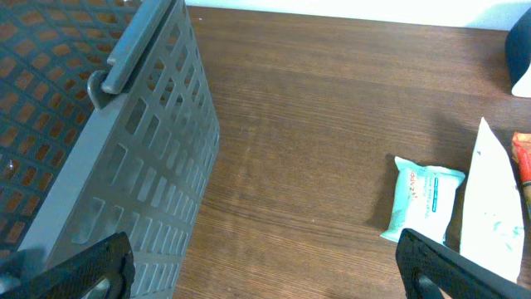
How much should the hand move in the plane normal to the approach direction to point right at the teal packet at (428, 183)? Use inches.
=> 8.1 inches right, 4.5 inches down.
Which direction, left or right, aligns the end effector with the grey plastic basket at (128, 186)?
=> Left.
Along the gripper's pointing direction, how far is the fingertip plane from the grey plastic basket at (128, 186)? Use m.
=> 0.078 meters.
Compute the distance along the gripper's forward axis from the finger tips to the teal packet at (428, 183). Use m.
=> 0.215 meters.
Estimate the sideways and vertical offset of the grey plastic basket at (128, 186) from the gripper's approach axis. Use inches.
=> 3.6 inches left, 1.1 inches down.
